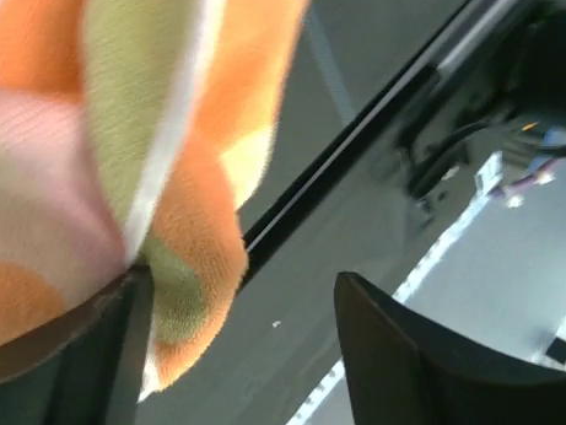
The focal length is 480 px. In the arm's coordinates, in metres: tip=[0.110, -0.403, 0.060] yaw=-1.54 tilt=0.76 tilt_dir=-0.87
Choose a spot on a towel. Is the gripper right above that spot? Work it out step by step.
Towel: pixel (71, 84)
Where the gripper would land: (239, 278)
Offset right in the picture ≈ -0.033 m
Offset up in the picture ≈ 0.058 m
Picture right, in the arm's axes = (cos(yaw), sin(yaw)) = (cos(-1.54), sin(-1.54)) = (0.031, -1.000)
Picture up, in the arm's axes = (-sin(yaw), cos(yaw)) = (1.000, 0.031)
Move = offset right × picture right + offset up × picture up = -0.033 × (0.031, -1.000) + 0.058 × (1.000, 0.031) = (0.057, 0.035) m
New position = tip + move = (0.110, -0.403) + (0.057, 0.035) = (0.167, -0.368) m
Distance to move = √(0.057² + 0.035²) = 0.067 m
Lined up (within 0.02 m)? 0.067 ≥ 0.02, so no
